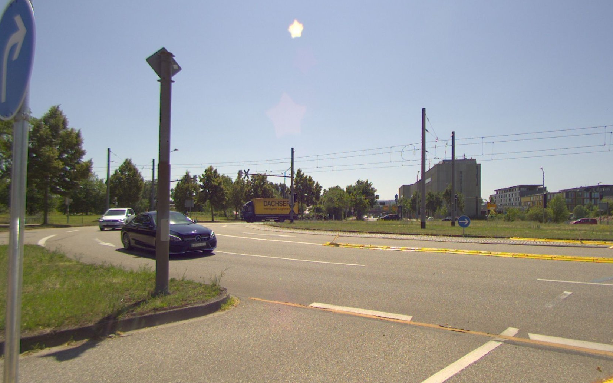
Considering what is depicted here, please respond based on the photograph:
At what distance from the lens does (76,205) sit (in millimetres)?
76294

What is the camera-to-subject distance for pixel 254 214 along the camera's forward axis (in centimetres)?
5661

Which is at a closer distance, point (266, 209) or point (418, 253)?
point (418, 253)

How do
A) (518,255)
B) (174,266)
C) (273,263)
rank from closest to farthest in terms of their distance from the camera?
1. (174,266)
2. (273,263)
3. (518,255)

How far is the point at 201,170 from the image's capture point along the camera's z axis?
209ft

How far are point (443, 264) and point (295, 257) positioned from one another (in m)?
3.84

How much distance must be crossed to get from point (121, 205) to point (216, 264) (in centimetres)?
5631

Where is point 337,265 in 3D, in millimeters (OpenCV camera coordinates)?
(765, 1770, 9075)

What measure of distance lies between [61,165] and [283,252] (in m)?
33.6

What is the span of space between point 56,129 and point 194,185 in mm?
33497

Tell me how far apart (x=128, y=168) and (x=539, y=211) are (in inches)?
3095

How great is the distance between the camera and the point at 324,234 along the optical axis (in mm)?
18271

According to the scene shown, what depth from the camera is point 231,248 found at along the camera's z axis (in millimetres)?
12496

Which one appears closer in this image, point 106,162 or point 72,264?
point 72,264

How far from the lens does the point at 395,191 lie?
6683 centimetres

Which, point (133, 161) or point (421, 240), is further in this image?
point (133, 161)

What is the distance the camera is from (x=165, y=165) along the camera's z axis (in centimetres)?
570

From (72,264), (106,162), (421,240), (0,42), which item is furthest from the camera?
(106,162)

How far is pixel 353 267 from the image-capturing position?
8599mm

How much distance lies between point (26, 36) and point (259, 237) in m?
15.0

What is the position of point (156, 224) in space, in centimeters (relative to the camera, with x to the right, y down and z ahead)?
(-234, 49, 561)

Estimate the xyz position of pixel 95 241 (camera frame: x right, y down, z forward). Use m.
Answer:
(-8.84, 2.01, 15.02)

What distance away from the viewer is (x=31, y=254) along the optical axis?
948 centimetres
